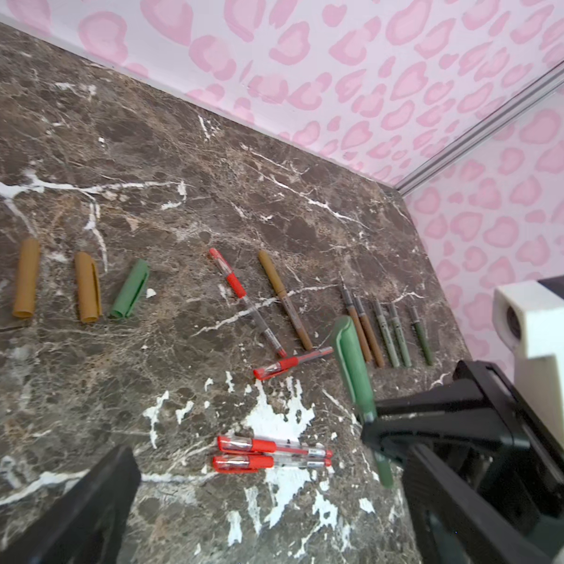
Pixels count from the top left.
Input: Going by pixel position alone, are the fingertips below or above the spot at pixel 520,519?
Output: above
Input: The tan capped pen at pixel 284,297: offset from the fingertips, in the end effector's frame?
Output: right by 0.021 m, down by 0.118 m and forward by 0.300 m
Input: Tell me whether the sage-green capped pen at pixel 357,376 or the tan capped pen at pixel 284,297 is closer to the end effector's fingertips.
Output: sage-green capped pen
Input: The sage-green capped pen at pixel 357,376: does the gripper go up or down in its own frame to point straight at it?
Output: down
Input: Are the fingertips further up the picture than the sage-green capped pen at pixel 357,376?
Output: no
